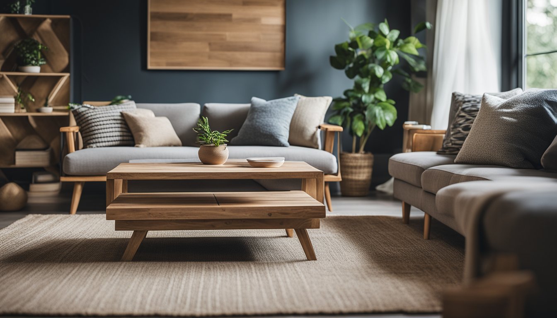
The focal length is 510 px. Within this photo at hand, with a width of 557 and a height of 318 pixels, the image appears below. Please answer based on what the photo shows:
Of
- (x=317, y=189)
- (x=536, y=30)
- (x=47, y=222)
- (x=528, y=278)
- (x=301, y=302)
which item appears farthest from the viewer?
(x=536, y=30)

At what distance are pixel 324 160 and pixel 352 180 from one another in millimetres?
1037

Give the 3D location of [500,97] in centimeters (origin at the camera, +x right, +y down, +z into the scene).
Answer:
(134, -37, 312)

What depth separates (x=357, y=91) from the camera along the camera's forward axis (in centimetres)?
477

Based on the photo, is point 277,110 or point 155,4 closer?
point 277,110

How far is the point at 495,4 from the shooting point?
4.26 m

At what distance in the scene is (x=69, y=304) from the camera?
1.80m

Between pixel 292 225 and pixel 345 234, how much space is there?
0.72 m

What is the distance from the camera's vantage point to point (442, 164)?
2984mm

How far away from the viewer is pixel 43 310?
68.8 inches

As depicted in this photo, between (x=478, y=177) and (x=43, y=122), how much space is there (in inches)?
166

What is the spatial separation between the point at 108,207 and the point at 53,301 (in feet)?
1.81

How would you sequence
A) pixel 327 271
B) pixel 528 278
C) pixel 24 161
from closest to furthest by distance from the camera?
pixel 528 278 < pixel 327 271 < pixel 24 161

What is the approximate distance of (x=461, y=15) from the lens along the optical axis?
4.46m

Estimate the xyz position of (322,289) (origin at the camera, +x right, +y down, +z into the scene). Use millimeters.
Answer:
(170, 505, 1996)

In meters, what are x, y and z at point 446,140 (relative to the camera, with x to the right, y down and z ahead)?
(1.12, -0.13, 3.43)

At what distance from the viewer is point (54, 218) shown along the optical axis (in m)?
3.50

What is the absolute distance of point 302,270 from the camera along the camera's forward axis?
2277mm

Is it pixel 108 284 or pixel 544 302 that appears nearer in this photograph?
pixel 544 302

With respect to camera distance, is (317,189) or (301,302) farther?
(317,189)

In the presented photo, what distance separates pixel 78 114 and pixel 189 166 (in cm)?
176

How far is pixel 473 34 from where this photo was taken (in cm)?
435

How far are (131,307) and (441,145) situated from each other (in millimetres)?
2559
